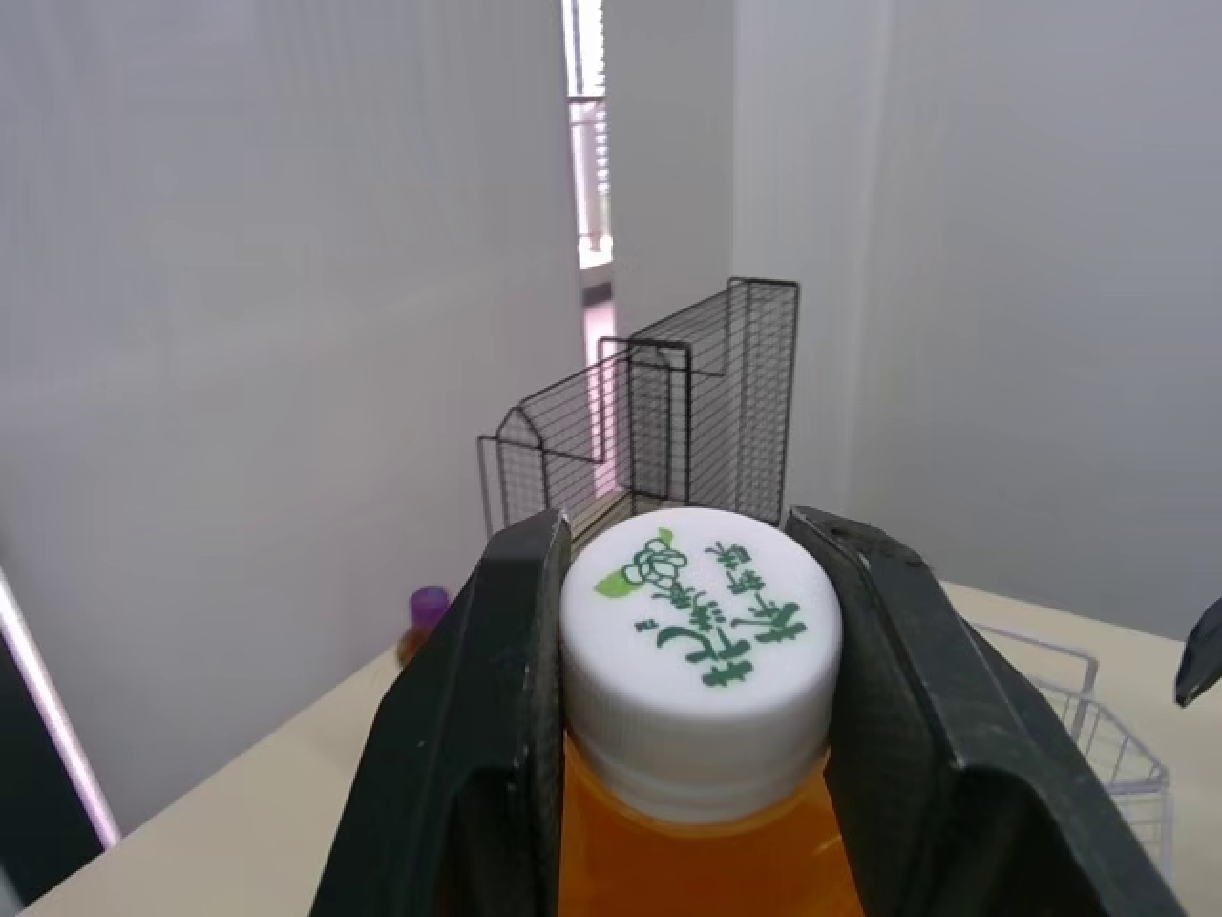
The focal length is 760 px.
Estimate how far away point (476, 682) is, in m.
0.062
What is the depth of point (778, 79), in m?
0.911
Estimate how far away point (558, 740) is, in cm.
7.4
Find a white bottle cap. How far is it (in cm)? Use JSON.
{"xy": [697, 616], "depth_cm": 7.7}
